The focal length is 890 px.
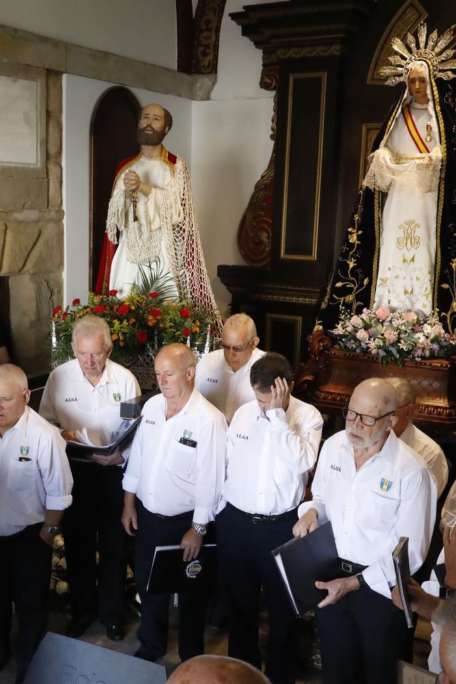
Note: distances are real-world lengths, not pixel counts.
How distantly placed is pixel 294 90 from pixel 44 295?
10.9 feet

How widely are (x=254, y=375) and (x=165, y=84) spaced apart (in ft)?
20.4

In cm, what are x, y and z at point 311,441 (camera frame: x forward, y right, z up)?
(454, 42, -51)

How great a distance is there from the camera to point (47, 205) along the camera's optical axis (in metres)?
8.16

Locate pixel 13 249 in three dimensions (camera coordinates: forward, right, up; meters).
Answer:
(7.76, -1.87, 0.80)

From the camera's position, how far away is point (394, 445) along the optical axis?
12.4ft

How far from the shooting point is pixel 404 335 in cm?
716

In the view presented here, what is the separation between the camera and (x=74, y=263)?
859 cm

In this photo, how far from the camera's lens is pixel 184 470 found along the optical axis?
4.63 m

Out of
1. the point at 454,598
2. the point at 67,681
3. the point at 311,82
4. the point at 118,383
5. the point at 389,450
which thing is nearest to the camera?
the point at 454,598

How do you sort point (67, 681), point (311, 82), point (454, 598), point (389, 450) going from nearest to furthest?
point (454, 598) → point (67, 681) → point (389, 450) → point (311, 82)

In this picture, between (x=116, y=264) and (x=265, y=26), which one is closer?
(x=116, y=264)

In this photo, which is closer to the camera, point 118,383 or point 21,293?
point 118,383

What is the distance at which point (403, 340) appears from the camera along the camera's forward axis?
7.16 meters

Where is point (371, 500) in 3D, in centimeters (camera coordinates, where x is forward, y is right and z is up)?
(375, 61, -67)

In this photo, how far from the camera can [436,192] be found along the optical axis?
7544mm

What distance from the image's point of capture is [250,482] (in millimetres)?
4418

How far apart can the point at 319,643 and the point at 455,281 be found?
3.90 metres

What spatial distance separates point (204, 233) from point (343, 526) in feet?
22.9

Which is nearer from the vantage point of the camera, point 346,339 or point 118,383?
point 118,383

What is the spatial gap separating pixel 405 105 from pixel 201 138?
3.50 meters

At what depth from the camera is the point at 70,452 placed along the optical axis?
5.15 m

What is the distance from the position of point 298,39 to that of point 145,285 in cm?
363
